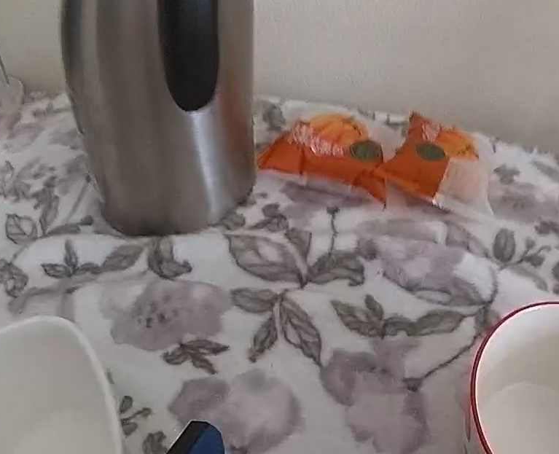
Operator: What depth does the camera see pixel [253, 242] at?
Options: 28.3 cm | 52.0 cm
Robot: 28.3 cm
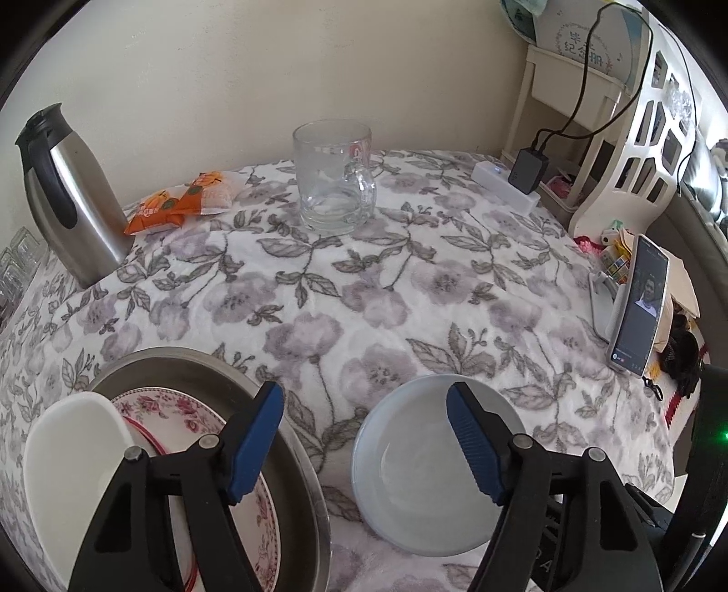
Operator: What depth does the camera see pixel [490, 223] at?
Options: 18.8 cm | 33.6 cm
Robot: 33.6 cm
